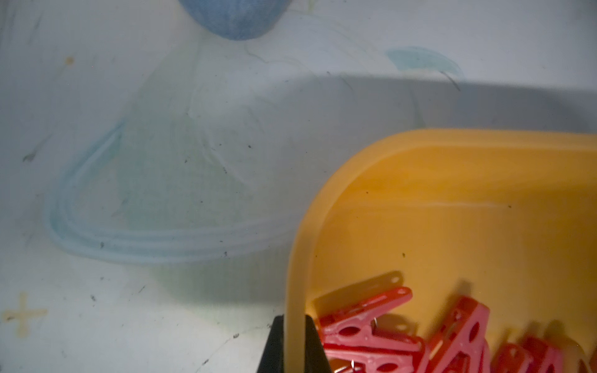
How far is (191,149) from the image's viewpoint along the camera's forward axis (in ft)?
0.423

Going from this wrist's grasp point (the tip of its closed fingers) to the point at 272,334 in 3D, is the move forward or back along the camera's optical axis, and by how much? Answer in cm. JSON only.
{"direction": "back", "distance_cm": 1.8}

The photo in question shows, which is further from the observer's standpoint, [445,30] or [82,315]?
[445,30]

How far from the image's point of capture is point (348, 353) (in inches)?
4.51

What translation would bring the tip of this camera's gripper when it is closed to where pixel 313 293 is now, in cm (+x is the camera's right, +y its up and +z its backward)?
(1.2, -0.2, -2.9)

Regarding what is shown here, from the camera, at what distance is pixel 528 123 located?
0.464 ft

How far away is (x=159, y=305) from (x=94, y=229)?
0.057 m

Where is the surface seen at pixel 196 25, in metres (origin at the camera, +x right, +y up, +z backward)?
(-0.060, 0.103, -0.132)

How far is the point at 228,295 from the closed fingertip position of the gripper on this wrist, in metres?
0.049

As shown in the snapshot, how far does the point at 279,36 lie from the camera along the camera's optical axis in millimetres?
135

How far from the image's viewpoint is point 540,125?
0.142 metres

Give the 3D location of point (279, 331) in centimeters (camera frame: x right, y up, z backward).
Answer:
(-0.5, -4.7, -7.9)

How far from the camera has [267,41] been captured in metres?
0.134

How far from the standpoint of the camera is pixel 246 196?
0.424 ft

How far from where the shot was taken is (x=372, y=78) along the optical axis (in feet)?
0.451

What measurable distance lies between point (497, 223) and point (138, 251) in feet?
0.738

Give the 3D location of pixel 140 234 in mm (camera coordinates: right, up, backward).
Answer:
(-91, -20, -125)

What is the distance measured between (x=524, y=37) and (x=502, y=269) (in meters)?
0.149

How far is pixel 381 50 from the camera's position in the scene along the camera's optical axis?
13.9 cm

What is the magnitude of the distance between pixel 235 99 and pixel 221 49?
0.031 metres

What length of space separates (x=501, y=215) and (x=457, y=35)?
117mm

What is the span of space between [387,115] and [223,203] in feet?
0.386

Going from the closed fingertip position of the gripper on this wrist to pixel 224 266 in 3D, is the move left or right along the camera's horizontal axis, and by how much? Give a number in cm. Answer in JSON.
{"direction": "left", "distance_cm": 4.1}
